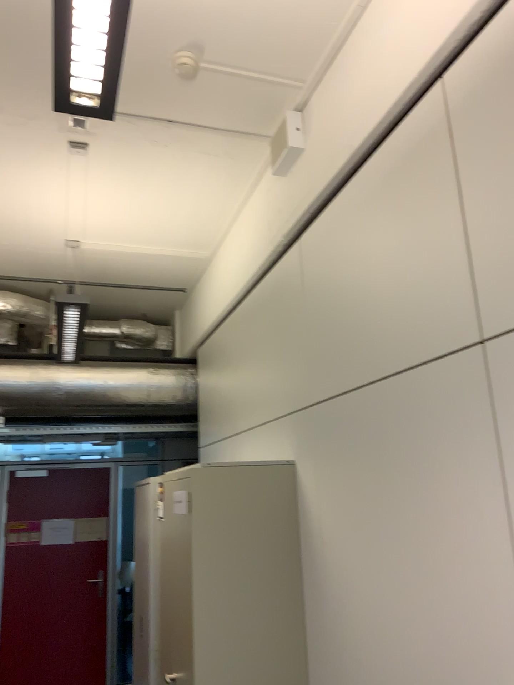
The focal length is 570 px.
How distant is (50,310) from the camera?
469 centimetres

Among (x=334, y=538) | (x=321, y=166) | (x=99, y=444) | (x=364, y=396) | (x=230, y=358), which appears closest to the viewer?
(x=364, y=396)

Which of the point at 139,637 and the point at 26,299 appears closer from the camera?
the point at 139,637

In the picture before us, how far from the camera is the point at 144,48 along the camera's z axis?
2.35 meters

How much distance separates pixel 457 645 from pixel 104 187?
285 centimetres

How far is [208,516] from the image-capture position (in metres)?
2.53

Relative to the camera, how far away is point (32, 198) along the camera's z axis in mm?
3449

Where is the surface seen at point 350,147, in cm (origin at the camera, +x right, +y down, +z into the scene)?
(38, -75, 229)

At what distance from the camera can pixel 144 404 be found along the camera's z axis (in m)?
4.86

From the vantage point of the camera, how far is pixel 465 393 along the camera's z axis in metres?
1.60

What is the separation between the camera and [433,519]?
1.71 metres

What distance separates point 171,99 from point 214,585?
218 cm

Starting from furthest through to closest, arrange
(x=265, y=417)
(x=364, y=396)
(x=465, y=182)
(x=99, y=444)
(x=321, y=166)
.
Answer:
(x=99, y=444) → (x=265, y=417) → (x=321, y=166) → (x=364, y=396) → (x=465, y=182)

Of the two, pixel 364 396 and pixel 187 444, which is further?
pixel 187 444

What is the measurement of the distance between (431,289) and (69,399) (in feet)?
11.8

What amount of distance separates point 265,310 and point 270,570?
55.8 inches

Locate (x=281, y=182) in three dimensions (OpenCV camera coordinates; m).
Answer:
(0.14, -0.83, 3.09)

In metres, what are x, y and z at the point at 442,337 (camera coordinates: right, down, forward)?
(0.56, 0.01, 1.72)

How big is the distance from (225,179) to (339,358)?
1.49m

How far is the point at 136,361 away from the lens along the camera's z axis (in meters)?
4.73

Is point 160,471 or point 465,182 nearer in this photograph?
point 465,182

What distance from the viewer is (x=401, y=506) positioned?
6.15 ft

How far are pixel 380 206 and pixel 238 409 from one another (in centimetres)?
200
